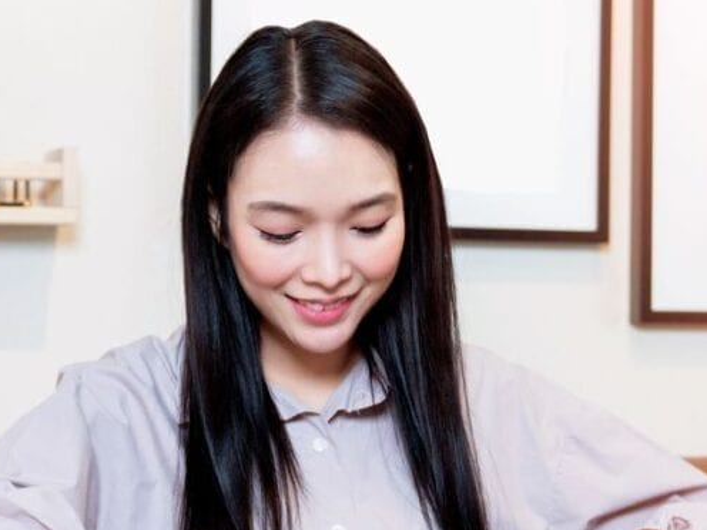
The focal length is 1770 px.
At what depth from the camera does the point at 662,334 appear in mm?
2415

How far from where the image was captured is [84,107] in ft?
7.36

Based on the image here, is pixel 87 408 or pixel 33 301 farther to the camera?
pixel 33 301

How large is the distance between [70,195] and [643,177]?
77 cm

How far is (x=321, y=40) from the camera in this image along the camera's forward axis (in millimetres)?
1608

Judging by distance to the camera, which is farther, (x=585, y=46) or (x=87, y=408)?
(x=585, y=46)

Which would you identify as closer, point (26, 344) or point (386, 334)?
point (386, 334)

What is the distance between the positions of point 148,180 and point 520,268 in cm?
51

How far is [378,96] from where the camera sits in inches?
62.4

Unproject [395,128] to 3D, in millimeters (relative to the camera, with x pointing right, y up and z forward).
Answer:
(38, 122, 1597)

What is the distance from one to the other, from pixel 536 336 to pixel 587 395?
0.11m

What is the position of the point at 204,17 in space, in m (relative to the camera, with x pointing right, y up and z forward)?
(-0.19, 0.31, 2.24)

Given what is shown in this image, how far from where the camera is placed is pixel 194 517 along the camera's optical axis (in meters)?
1.59

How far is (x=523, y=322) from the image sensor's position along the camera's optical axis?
7.75 ft

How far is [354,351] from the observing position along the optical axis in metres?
1.73

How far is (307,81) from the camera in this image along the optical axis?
1.57m

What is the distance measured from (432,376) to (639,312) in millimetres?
749

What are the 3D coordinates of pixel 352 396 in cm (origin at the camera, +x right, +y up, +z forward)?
(0, -13, 169)

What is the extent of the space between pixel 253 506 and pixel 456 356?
0.27 meters

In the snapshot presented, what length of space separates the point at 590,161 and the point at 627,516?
76 cm

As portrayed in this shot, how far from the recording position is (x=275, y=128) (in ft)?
5.11
